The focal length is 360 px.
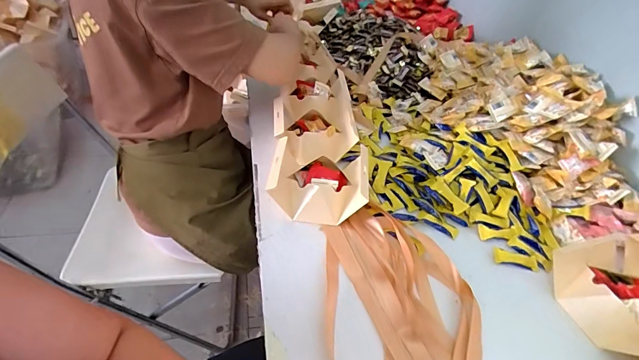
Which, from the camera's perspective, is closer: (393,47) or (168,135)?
(168,135)

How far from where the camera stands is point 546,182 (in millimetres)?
660

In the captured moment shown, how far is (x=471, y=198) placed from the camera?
2.035ft

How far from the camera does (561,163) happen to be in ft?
2.069

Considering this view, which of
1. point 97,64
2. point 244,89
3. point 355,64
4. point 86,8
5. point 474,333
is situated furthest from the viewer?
point 244,89

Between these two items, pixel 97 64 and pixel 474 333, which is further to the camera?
pixel 97 64

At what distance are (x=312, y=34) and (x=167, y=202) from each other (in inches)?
25.61

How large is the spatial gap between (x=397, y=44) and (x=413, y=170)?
45.2cm

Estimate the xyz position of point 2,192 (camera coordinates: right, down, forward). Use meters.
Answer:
(-1.166, 0.045, 1.327)

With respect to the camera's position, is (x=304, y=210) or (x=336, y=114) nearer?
(x=304, y=210)

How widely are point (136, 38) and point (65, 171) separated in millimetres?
1132

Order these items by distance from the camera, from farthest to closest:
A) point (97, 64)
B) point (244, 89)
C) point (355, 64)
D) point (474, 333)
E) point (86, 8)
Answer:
point (244, 89), point (355, 64), point (97, 64), point (86, 8), point (474, 333)

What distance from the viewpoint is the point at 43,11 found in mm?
1592

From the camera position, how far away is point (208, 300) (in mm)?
1188

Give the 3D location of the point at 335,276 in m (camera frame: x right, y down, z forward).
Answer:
(0.021, 0.133, 0.496)

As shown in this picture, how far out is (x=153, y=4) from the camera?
50.2 centimetres

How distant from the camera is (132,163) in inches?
27.48

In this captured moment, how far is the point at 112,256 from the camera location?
0.890m

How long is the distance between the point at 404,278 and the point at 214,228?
1.310 ft

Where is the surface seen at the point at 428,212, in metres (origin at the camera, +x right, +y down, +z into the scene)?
(0.183, 0.055, 0.605)

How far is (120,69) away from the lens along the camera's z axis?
2.046ft

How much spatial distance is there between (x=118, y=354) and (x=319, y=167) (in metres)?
0.367

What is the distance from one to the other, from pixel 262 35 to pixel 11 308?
46.9 centimetres
